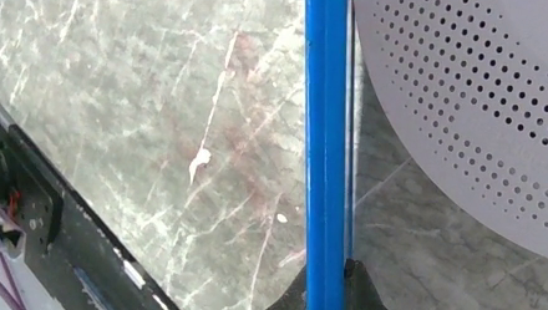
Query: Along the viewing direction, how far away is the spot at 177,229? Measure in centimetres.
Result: about 42.0 cm
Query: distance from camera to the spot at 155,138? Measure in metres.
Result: about 0.426 m
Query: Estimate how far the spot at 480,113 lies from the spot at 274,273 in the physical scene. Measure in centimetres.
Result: about 21.0 cm
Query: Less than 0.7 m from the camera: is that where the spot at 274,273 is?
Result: yes
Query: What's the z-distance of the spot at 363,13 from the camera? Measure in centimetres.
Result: about 20.4 cm
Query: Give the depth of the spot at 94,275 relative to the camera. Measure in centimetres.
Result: about 51.7 cm
